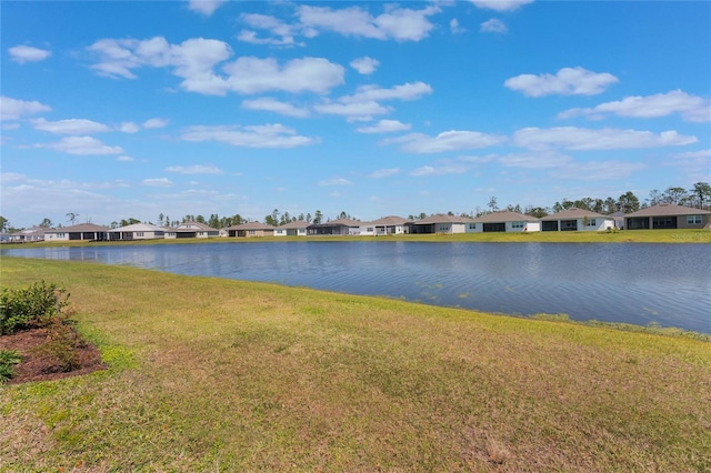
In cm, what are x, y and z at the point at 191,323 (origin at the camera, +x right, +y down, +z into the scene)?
(-431, 229, 1022)

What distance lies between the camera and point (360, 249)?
4894cm

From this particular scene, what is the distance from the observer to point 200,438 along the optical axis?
4.73 metres

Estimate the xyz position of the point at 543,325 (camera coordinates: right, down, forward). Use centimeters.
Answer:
(487, 231, 1006)

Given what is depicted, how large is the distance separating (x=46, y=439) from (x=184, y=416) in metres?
1.53

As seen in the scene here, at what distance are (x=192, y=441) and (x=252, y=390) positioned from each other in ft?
4.65

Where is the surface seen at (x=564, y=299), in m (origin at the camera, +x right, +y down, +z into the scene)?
(8.27, 2.48, 15.35)

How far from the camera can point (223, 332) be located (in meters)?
9.31

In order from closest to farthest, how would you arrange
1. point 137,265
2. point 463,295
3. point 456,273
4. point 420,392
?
point 420,392
point 463,295
point 456,273
point 137,265

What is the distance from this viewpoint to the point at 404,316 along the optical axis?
35.5 feet

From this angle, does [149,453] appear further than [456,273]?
No

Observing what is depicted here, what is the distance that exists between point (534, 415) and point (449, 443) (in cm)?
138

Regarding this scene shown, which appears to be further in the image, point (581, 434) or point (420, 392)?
point (420, 392)

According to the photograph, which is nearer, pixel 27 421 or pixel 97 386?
pixel 27 421

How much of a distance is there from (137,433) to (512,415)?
482cm

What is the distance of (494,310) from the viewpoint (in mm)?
13703

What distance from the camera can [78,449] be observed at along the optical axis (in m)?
4.51

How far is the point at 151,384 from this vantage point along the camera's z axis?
6266 millimetres

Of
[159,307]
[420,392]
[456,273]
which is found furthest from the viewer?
[456,273]

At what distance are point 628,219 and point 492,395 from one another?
78.2 meters

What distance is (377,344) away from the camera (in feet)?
26.8

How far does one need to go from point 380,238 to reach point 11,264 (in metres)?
55.9

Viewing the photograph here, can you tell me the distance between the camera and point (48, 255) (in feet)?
160
